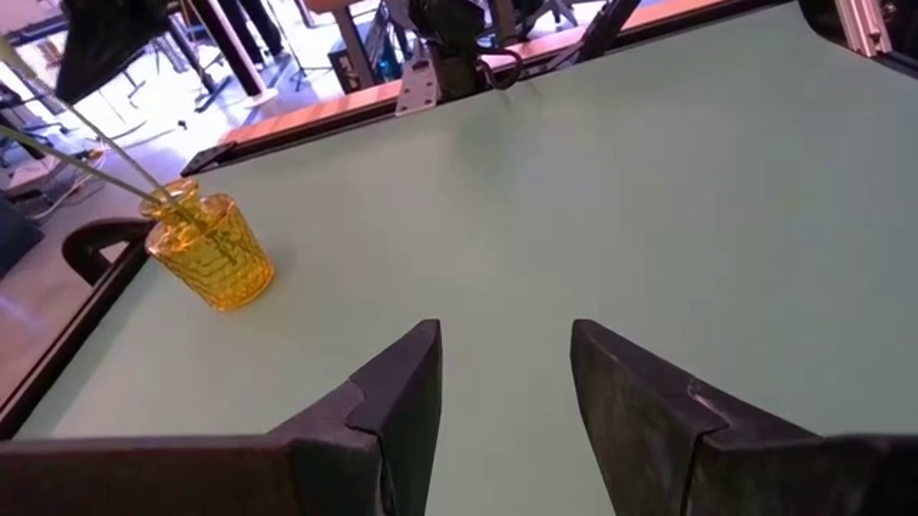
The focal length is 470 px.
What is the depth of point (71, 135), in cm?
379.3
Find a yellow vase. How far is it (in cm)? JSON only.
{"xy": [202, 242], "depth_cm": 34.5}
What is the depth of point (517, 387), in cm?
25.7
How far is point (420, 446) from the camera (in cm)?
8.2
